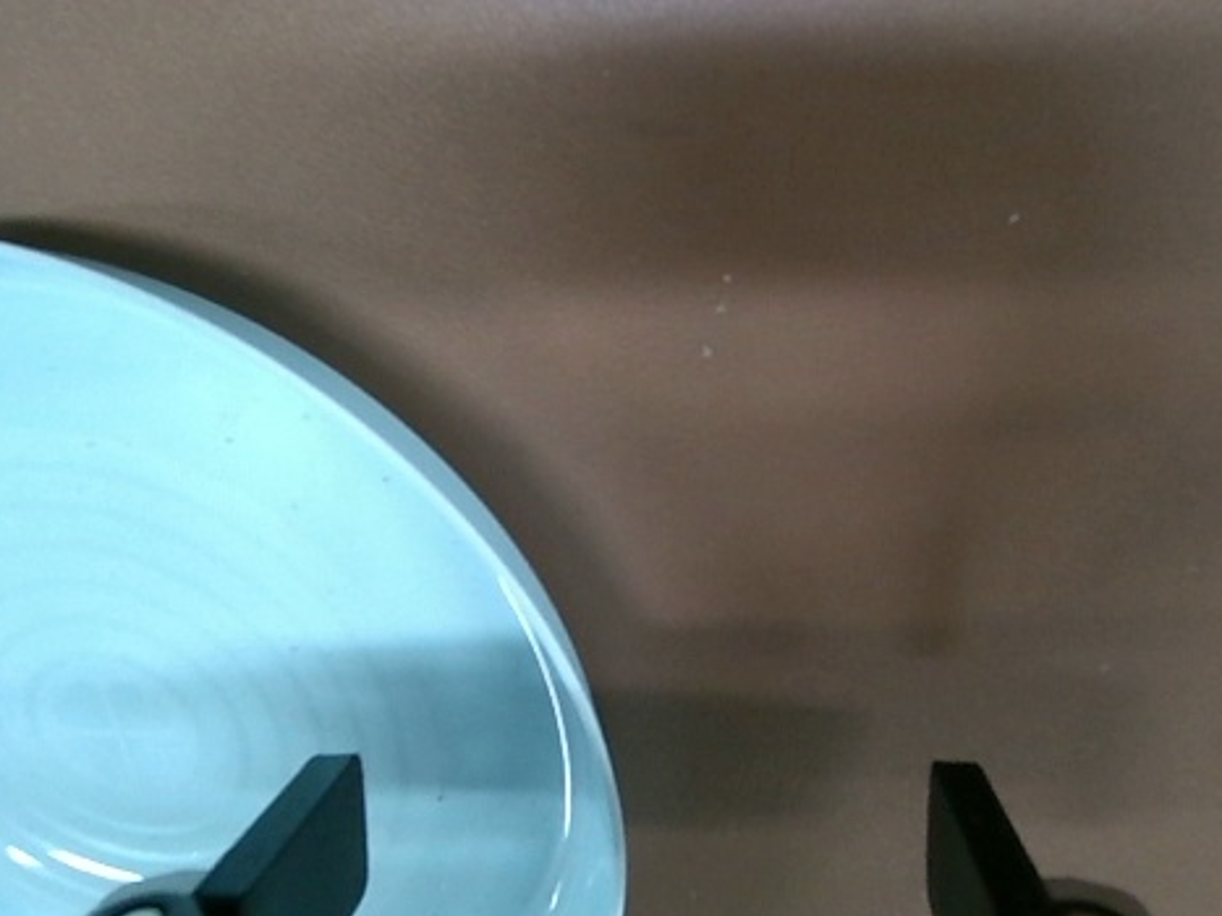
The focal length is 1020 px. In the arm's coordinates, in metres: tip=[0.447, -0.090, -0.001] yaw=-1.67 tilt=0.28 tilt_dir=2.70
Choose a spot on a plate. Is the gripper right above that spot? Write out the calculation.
Plate: at (179, 569)
Where the gripper would land: (665, 751)
Offset right in the image ≈ -0.078 m
Offset up in the image ≈ 0.033 m
Image right, in the arm's axes = (cos(yaw), sin(yaw)) = (cos(-1.67), sin(-1.67)) = (-0.099, -0.995)
Image up, in the arm's axes = (-sin(yaw), cos(yaw)) = (0.995, -0.099)
Move = offset right · image right + offset up · image up = -0.078 · (-0.099, -0.995) + 0.033 · (0.995, -0.099) = (0.041, 0.074) m
Goal = tip + move = (0.447, -0.090) + (0.041, 0.074) = (0.488, -0.016) m
Length of the move = √(0.041² + 0.074²) = 0.085 m
Lined up (within 0.02 m)? 0.085 ≥ 0.02, so no
